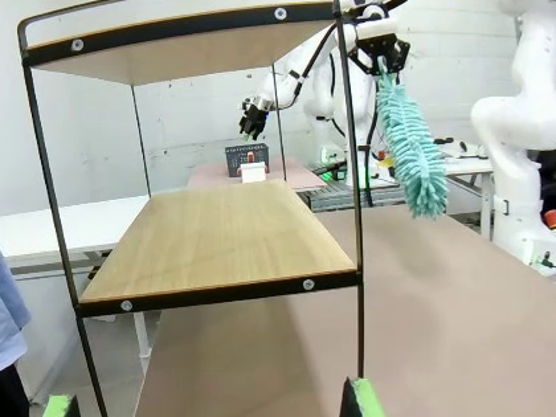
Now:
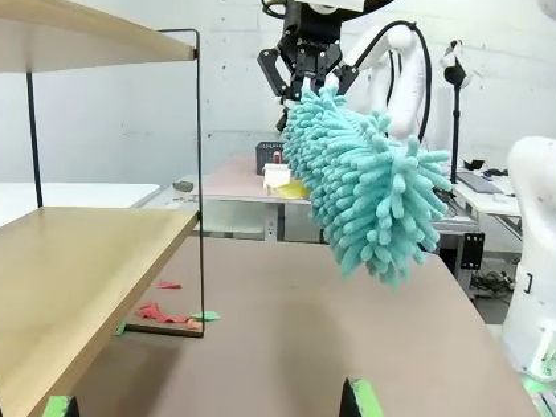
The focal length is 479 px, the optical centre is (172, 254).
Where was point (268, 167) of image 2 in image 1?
[244, 167]
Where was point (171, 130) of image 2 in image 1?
[128, 152]
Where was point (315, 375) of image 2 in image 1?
[389, 284]
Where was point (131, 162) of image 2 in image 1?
[94, 188]
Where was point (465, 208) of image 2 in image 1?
hidden
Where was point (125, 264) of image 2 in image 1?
[281, 205]
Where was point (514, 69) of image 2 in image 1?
[439, 46]
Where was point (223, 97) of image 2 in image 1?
[173, 114]
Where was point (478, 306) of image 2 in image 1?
hidden
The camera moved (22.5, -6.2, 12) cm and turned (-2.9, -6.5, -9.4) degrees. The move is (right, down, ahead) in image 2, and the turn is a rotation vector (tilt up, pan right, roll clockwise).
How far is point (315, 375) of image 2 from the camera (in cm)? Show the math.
In image 1: (389, 284)
Lens distortion: too large to triangulate
Estimated depth: about 49.6 cm
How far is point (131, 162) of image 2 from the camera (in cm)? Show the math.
In image 1: (94, 188)
Lens distortion: small
Corrected for the turn = (94, 188) rotated by (2.9, 6.5, 9.4) degrees = (162, 157)
Parallax in x = 162 - 131 = 31 px
Pixels from centre = 162 - 172 = -10 px
Depth = (focal length * move right - pixels from centre * move ahead) / parallax = (479 * 22.5 - (-10) * 12) / 31 = (10777.5 - (-120)) / 31 = 10897.5 / 31 = 351.5 cm
